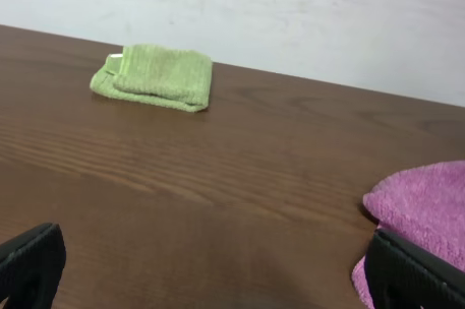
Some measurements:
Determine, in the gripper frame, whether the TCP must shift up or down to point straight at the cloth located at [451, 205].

Go down.

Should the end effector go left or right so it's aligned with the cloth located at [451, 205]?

Hmm, right.

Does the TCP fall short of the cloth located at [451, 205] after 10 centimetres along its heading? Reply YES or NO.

YES.

